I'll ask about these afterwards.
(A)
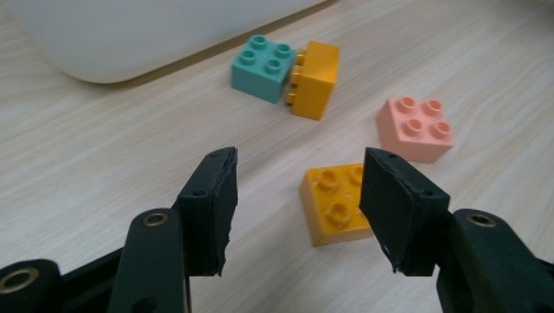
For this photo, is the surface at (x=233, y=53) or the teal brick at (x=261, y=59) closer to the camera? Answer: teal brick at (x=261, y=59)
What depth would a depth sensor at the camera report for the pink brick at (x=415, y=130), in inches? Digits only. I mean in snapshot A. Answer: 5.8
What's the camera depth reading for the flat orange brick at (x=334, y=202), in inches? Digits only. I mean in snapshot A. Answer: 4.7
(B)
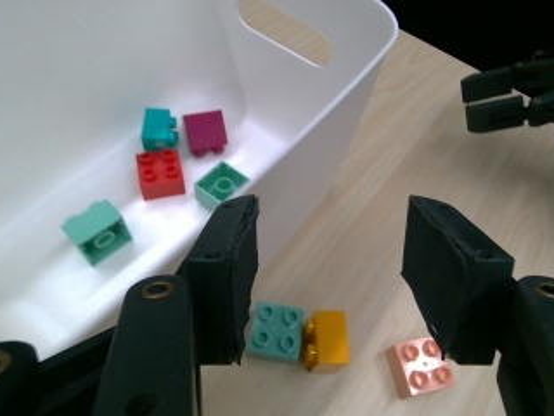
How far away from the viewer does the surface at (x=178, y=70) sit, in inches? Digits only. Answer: 12.8
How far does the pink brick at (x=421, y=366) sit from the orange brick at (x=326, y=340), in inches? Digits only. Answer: 2.6
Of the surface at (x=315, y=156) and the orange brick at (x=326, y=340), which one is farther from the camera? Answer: orange brick at (x=326, y=340)
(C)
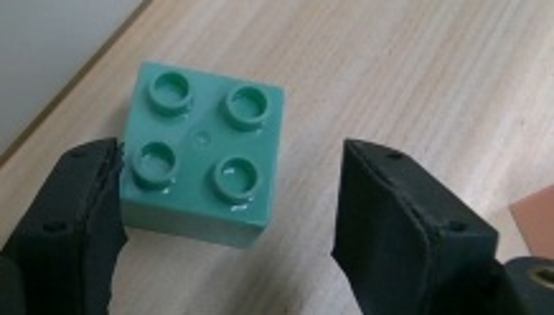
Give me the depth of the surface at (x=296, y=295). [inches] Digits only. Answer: 4.8
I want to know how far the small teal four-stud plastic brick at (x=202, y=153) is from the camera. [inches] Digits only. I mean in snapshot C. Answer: 4.3
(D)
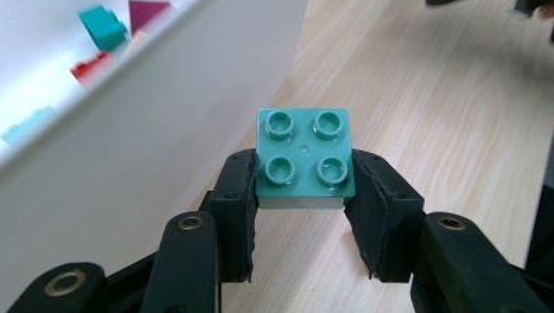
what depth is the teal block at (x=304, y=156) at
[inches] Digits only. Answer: 4.2
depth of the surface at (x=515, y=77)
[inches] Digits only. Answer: 11.5
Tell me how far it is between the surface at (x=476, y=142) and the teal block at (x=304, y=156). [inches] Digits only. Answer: 8.6
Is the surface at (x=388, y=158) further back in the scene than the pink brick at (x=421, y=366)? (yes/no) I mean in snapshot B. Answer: yes
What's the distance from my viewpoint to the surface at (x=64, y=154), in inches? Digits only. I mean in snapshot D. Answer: 2.8
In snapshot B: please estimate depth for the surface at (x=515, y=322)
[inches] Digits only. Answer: 2.7
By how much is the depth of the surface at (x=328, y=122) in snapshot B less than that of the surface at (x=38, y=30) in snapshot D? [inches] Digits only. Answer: 2.0
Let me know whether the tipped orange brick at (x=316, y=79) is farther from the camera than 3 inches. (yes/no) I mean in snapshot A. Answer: yes
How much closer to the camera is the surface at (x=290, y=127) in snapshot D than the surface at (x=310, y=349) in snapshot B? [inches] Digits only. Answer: 4.7
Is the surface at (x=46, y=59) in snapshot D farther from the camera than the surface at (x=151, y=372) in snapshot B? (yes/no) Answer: yes
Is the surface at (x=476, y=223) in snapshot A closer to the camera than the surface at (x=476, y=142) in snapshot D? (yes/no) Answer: yes
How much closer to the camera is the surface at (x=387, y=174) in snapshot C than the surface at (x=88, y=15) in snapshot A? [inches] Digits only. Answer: 1.4
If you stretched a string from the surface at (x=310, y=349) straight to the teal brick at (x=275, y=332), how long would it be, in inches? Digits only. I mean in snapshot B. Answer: 1.0
